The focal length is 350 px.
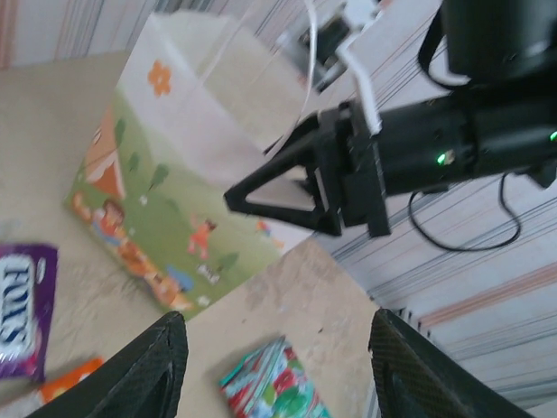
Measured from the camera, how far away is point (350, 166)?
0.195 metres

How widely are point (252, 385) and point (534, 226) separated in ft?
1.666

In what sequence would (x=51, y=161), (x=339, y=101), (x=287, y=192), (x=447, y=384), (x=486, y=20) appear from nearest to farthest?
(x=447, y=384) < (x=486, y=20) < (x=287, y=192) < (x=51, y=161) < (x=339, y=101)

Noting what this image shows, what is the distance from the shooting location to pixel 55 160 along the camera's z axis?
1.435 feet

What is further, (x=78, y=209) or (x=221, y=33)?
(x=78, y=209)

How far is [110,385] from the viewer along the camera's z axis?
61mm

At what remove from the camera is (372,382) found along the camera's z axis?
1.889 ft

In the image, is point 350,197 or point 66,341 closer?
point 350,197

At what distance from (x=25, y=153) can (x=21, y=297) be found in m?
0.193

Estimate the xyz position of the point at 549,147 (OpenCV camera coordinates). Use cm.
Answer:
(14.7, -3.3, 19.1)

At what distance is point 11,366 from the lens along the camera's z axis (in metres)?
0.291

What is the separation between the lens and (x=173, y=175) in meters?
0.294

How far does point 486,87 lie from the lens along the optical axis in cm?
19.6

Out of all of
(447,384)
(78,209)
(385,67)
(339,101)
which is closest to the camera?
(447,384)

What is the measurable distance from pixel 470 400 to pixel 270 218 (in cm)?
18.3

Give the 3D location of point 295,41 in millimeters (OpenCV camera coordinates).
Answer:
(9, -91, 190)

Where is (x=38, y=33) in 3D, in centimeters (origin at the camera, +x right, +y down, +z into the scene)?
(-32.0, -23.4, 45.8)

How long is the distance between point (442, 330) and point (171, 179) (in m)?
0.685

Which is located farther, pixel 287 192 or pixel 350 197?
pixel 287 192

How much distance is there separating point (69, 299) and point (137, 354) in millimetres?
359

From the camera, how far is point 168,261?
354 mm

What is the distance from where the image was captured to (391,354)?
0.080m

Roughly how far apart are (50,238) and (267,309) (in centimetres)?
29.8
